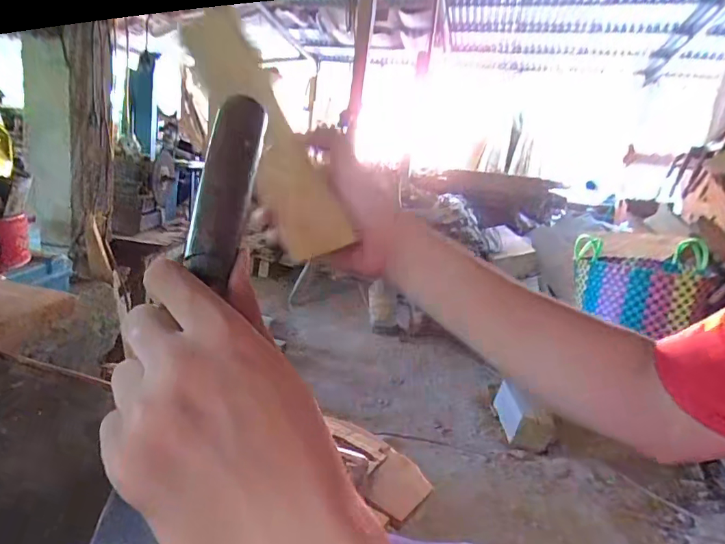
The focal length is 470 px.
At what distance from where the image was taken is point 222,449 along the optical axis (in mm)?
167

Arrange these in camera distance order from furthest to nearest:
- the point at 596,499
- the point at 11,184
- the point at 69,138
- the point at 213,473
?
the point at 596,499
the point at 69,138
the point at 11,184
the point at 213,473

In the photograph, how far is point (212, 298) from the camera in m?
0.197

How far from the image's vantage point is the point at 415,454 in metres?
1.603

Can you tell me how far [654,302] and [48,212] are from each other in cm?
186.9

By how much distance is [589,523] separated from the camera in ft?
4.683

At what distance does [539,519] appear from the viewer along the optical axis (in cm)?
144.6

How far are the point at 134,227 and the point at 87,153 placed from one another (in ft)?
0.853

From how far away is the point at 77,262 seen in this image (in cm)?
107.2

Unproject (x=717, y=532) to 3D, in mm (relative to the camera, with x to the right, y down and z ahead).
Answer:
(946, 700, 1363)

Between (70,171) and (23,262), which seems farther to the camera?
(70,171)

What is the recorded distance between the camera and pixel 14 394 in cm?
32.4

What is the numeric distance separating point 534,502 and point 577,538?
13.4 centimetres

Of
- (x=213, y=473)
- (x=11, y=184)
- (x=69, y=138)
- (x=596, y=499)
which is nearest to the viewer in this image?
(x=213, y=473)

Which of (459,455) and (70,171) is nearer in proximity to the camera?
(70,171)

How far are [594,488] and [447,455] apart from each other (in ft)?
1.420

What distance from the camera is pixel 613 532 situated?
1406 mm

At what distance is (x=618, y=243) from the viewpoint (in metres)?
2.531

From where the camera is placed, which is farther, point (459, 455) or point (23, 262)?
point (459, 455)

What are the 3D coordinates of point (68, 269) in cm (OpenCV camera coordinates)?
(-59.0, -0.5, 89.7)

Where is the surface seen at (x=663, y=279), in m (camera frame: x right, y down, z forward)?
(1.030, 0.025, 1.735)

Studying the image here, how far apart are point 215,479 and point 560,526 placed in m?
1.557

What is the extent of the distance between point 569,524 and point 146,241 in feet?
4.782
